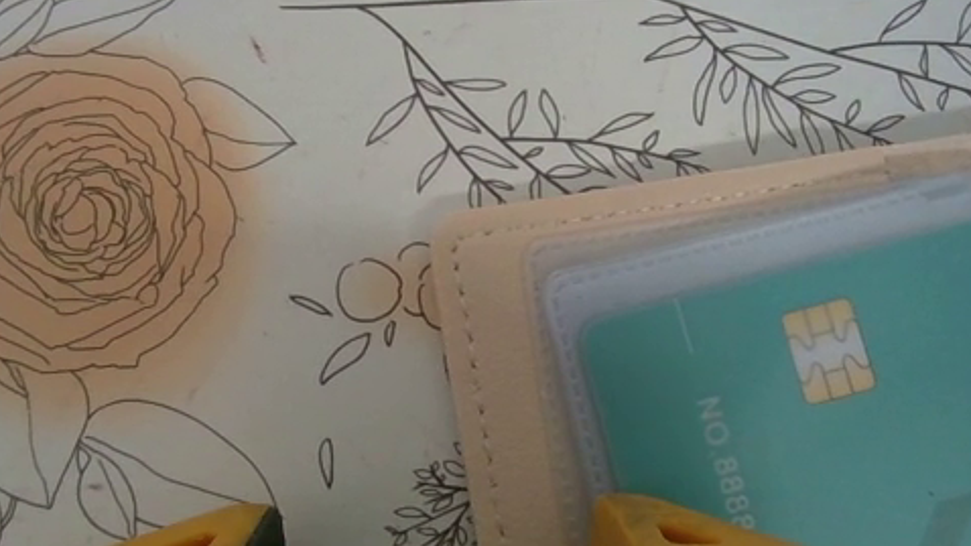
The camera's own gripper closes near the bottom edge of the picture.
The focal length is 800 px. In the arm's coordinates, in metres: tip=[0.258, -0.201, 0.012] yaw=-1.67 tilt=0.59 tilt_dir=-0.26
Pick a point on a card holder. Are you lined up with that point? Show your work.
Card holder: pixel (490, 366)
Where the gripper would land: (431, 528)
Gap right in the picture ≈ 0.007 m
Gap up in the picture ≈ 0.020 m
Picture right, in the arm's axes = (cos(yaw), sin(yaw)) = (cos(-1.67), sin(-1.67)) = (-0.099, -0.995)
Picture up, in the arm's axes = (-sin(yaw), cos(yaw)) = (0.995, -0.099)
Move = gap right * picture right + gap up * picture up = 0.007 * (-0.099, -0.995) + 0.020 * (0.995, -0.099) = (0.019, -0.009) m
Goal = tip + move = (0.258, -0.201) + (0.019, -0.009) = (0.277, -0.210) m
Length of the move = sqrt(0.019^2 + (-0.009)^2) = 0.021 m
Lined up (within 0.02 m)? 0.021 >= 0.02, so no
